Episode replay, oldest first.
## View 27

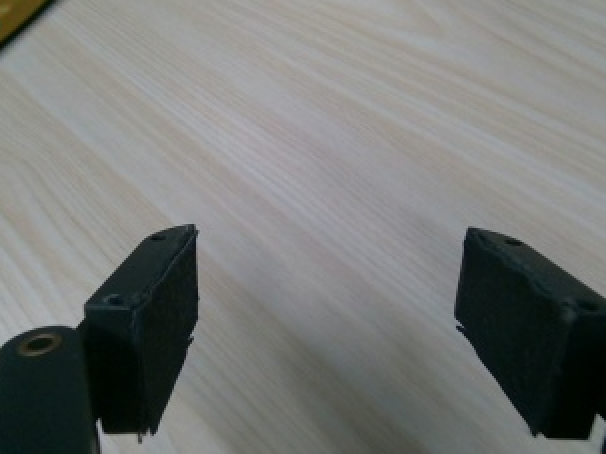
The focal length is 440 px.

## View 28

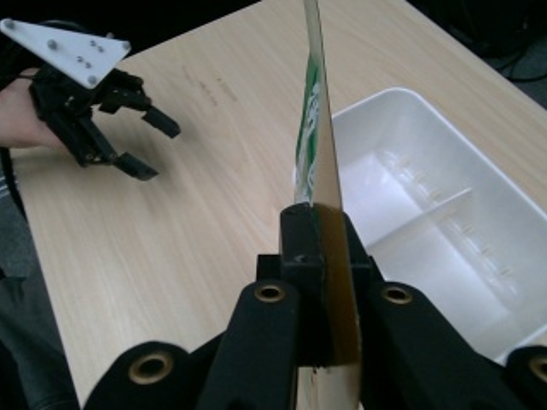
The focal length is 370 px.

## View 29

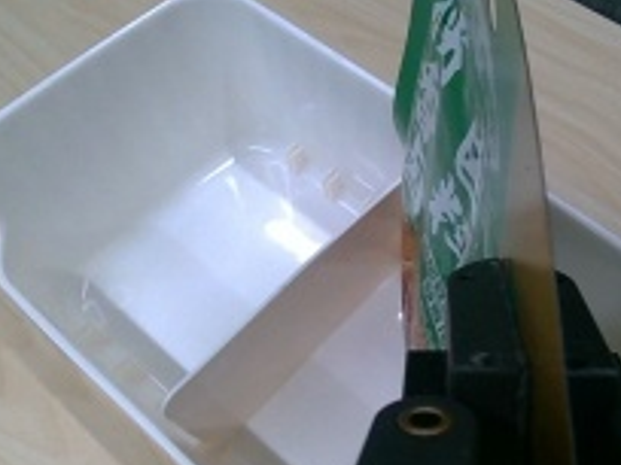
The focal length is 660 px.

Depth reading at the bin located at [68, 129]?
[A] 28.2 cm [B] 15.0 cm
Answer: A
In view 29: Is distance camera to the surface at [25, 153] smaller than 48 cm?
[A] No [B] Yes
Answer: B
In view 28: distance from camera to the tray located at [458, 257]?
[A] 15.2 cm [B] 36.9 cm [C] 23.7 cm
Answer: B
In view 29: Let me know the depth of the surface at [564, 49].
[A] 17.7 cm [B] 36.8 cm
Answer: B
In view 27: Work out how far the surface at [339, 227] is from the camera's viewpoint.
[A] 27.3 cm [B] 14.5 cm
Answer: B
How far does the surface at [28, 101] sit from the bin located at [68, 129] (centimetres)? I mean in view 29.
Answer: 2.0 cm
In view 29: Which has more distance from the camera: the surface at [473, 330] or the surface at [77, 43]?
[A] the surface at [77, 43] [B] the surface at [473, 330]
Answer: A
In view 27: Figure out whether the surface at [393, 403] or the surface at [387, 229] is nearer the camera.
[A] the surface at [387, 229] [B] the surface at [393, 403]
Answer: B
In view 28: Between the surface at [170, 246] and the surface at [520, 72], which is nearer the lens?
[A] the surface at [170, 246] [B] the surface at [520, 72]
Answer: A
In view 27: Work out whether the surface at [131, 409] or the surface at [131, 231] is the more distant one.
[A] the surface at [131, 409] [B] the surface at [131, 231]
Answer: B
